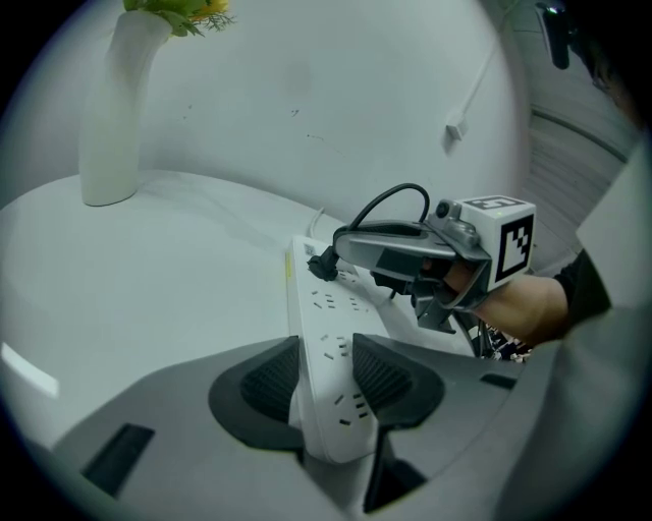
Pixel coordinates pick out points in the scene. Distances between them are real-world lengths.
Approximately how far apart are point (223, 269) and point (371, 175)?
503mm

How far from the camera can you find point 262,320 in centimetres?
12.3

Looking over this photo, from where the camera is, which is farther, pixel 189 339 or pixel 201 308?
pixel 201 308

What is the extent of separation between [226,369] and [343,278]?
125 millimetres

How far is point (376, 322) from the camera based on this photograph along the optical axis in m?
0.133

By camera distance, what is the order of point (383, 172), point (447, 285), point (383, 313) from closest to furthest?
point (447, 285) → point (383, 313) → point (383, 172)

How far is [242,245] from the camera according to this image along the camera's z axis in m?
0.180

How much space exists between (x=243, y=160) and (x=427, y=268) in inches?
17.11

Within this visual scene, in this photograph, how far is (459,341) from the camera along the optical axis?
0.267 m

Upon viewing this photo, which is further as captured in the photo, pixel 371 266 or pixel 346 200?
pixel 346 200

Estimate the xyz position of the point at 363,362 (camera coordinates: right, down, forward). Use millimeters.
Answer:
(24, 63, 83)

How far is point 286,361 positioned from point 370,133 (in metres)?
0.543

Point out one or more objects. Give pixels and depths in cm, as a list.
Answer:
- power strip (328,337): 10.8 cm
- plug (323,267): 14.0 cm

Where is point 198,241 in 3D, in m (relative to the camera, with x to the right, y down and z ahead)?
(-0.145, -0.022, 0.146)

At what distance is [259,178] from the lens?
1.180 ft

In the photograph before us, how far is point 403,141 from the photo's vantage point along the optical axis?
0.408 m

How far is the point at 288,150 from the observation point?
34.0 cm

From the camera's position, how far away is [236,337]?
10.1 cm
